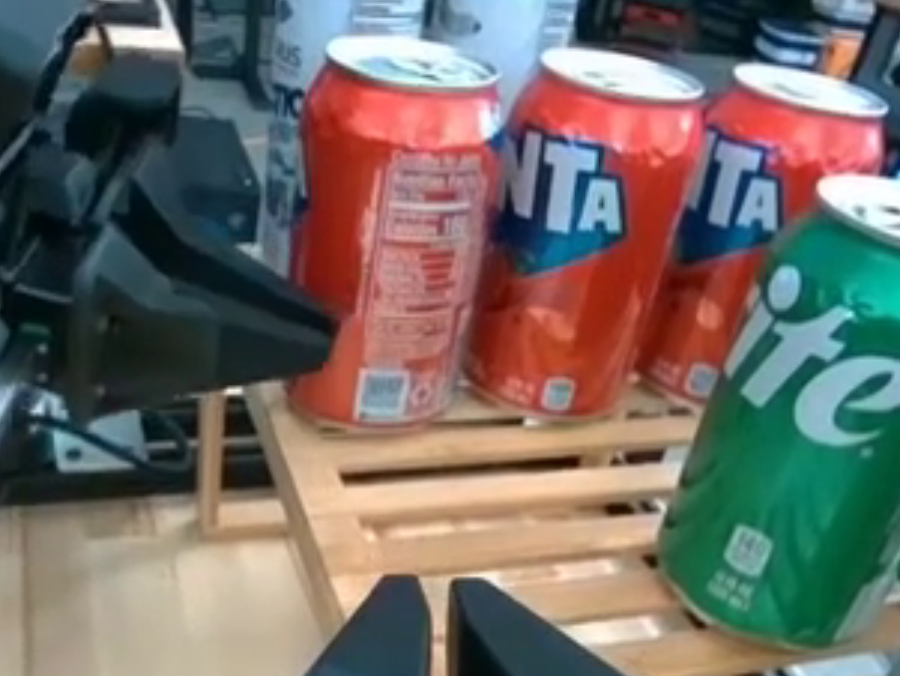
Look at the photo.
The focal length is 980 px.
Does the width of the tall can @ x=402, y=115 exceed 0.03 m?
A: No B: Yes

B

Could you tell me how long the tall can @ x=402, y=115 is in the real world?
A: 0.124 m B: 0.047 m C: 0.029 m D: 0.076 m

A

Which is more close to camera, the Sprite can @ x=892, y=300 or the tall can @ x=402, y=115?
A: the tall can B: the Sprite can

B

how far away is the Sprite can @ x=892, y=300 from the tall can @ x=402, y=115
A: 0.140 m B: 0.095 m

A

